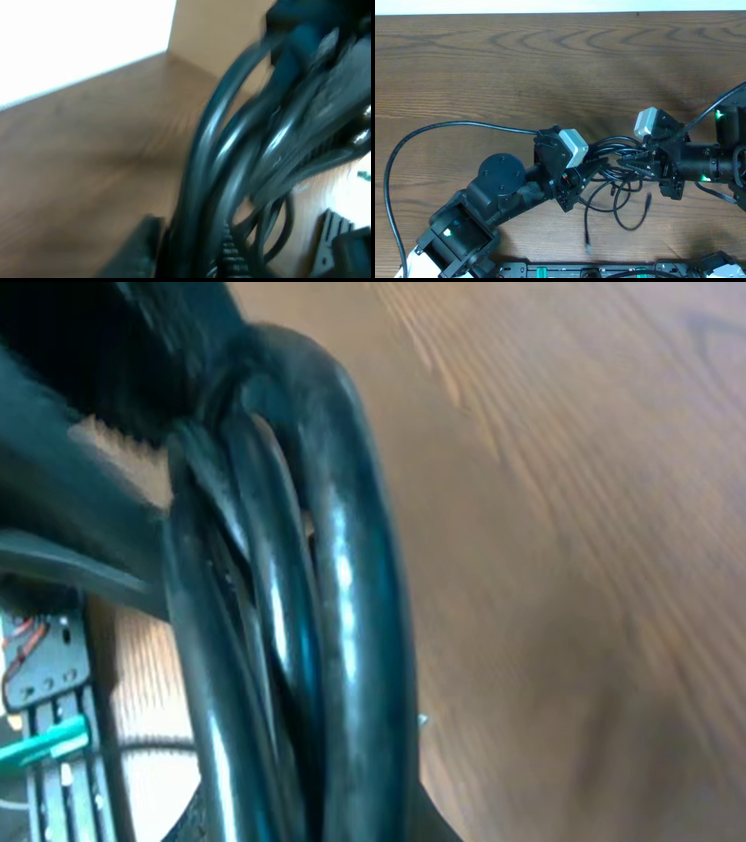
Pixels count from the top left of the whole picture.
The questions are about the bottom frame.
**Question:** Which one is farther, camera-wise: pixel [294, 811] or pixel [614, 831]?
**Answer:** pixel [614, 831]

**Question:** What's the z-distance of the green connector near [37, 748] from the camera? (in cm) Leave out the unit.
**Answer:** 40

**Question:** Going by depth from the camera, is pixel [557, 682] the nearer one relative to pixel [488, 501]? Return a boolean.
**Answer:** true

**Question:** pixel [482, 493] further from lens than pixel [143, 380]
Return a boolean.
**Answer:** true

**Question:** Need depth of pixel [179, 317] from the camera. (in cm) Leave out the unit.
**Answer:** 10

